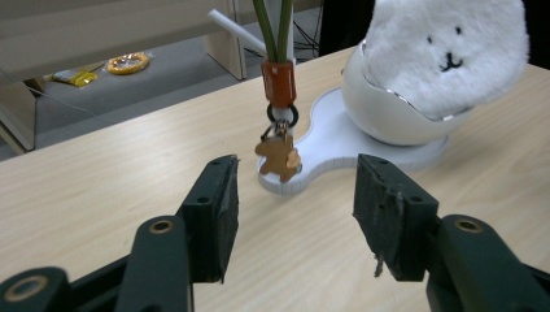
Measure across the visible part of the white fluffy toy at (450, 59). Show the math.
Actual size ≈ 14.8 cm
Edge pixels: (365, 59), (527, 59)
Apparent size = 527 − 365 = 162 px
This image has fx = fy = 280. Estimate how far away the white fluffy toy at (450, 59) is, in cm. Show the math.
Distance from the camera = focal length × actual size ÷ apparent size = 280 × 14.8 ÷ 162 = 25.6 cm
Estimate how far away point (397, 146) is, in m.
0.311
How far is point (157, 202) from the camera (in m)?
0.285
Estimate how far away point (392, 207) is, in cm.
7.6
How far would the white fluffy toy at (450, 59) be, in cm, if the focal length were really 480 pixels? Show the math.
Distance from the camera = focal length × actual size ÷ apparent size = 480 × 14.8 ÷ 162 = 43.9 cm
